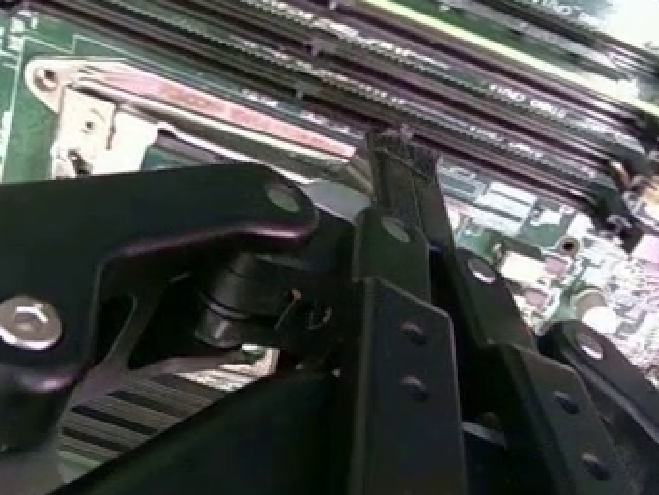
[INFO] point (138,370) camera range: 105 millimeters
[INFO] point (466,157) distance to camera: 168 millimeters
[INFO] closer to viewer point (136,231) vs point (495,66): point (136,231)
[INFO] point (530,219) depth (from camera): 179 millimeters
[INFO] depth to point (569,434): 89 millimeters
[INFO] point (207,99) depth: 167 millimeters
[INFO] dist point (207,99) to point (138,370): 79 millimeters
